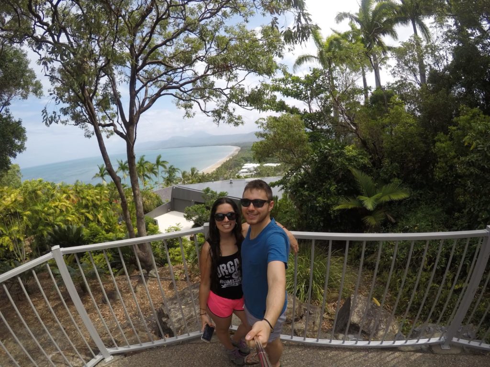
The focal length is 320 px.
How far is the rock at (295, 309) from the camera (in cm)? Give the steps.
Edges: (289, 294), (288, 322)
Physical size ≈ 33.0 cm
Size in pixels = √((289 − 288)² + (322 − 294)²) = 28 px
Depth = focal length × physical size ÷ size in pixels = 320 × 33.0 ÷ 28 = 377.1 cm
